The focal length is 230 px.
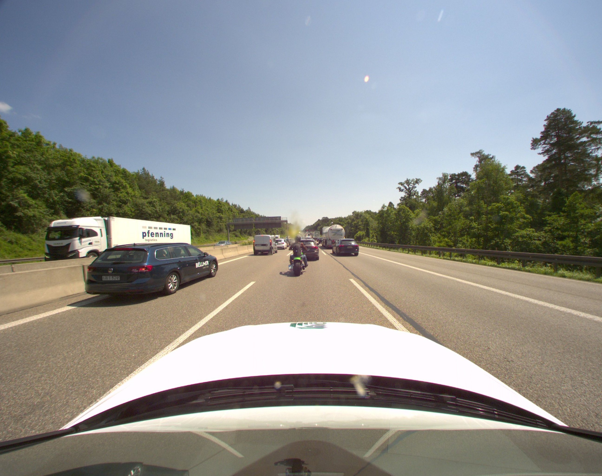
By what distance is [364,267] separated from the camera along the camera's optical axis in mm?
11224

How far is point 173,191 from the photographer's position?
221 feet

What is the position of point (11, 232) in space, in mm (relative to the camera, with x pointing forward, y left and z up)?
(27241, 35474, 512)

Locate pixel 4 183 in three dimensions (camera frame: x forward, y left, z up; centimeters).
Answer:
(2544, 3396, 594)

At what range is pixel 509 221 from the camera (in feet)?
88.2

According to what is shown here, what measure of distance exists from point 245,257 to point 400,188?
6164 cm

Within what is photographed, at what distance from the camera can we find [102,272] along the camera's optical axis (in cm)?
512

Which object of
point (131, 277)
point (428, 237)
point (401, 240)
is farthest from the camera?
point (401, 240)

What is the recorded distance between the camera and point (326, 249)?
31048 millimetres

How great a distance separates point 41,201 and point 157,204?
829 inches

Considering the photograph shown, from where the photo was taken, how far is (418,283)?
7.31 metres

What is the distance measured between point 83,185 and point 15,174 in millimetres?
9536

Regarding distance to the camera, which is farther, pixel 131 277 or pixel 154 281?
pixel 154 281

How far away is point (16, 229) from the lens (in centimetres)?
2854

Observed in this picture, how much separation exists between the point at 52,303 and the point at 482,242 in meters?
35.1

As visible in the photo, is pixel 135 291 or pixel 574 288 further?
pixel 574 288

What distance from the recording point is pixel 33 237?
28.6 metres

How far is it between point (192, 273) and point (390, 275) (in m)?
7.29

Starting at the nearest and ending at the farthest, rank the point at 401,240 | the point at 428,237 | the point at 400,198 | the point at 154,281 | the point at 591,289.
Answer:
the point at 154,281, the point at 591,289, the point at 428,237, the point at 401,240, the point at 400,198

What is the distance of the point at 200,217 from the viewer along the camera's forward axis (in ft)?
241

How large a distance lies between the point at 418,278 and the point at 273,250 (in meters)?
15.8

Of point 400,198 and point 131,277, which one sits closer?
point 131,277

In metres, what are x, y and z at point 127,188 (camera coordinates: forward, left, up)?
(45.63, 35.99, 9.55)
